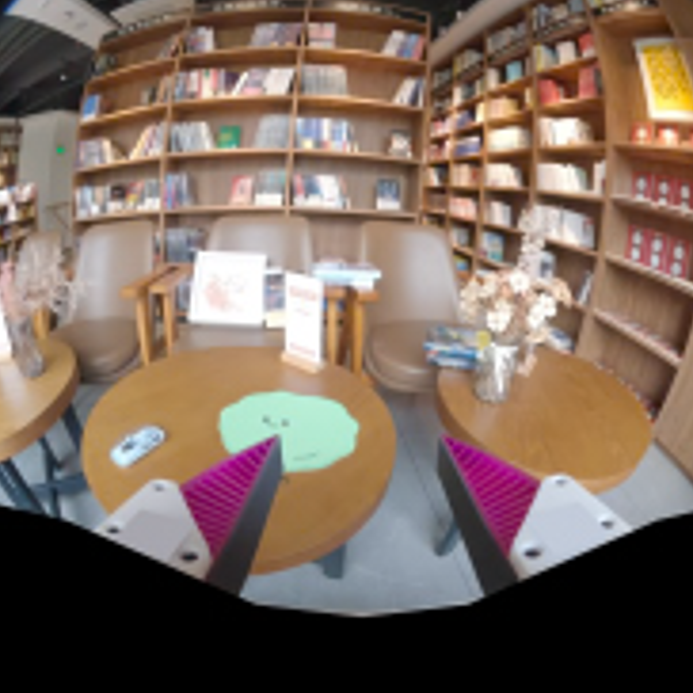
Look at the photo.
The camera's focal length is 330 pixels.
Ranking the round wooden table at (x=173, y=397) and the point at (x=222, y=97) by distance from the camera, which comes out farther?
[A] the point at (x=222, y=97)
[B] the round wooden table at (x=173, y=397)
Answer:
A
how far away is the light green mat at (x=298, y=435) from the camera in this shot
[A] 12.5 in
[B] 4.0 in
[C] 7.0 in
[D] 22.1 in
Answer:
D
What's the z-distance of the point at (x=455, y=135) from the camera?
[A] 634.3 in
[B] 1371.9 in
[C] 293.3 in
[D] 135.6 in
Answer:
D
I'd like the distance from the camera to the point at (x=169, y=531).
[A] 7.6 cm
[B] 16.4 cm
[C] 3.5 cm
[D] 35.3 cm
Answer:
A
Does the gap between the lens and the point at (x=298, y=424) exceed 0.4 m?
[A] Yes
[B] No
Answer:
A
